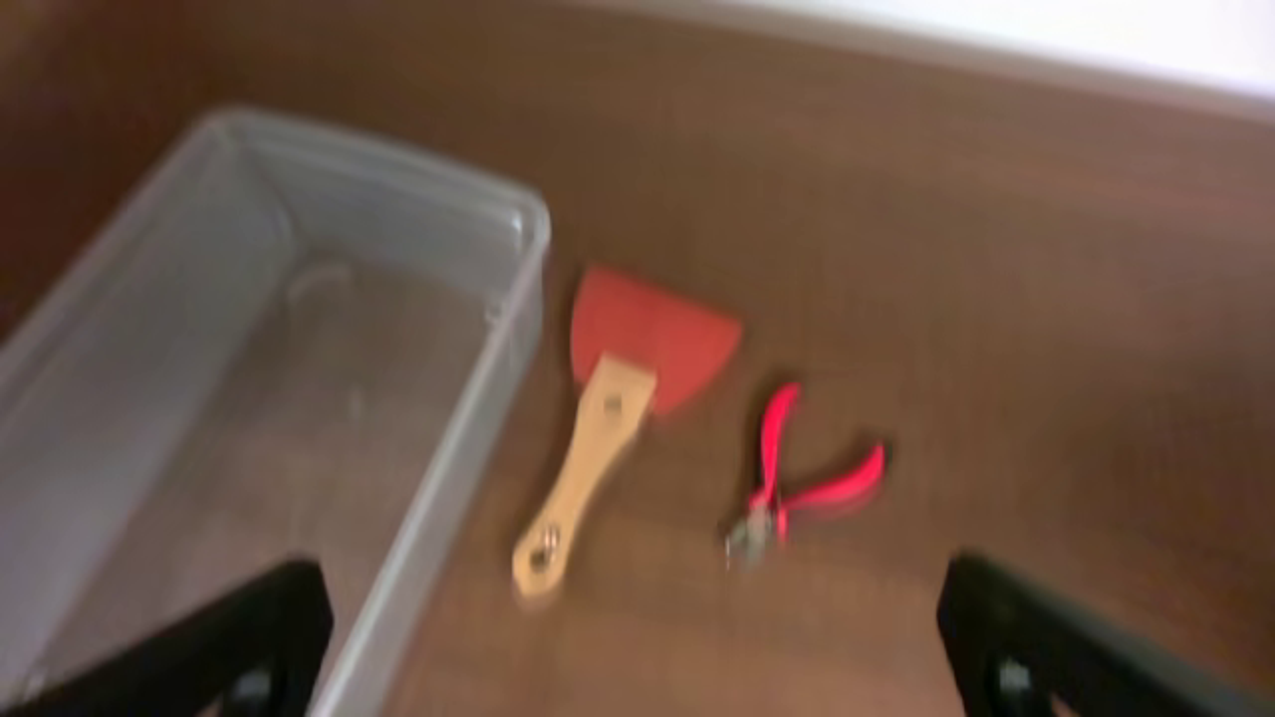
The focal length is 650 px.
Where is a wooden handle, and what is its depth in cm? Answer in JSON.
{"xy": [608, 417], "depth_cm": 35.2}
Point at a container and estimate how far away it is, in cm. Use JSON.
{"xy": [263, 367], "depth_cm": 36.9}
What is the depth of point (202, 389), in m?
0.36
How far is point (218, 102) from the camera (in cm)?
45.1
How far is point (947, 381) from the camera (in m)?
0.39
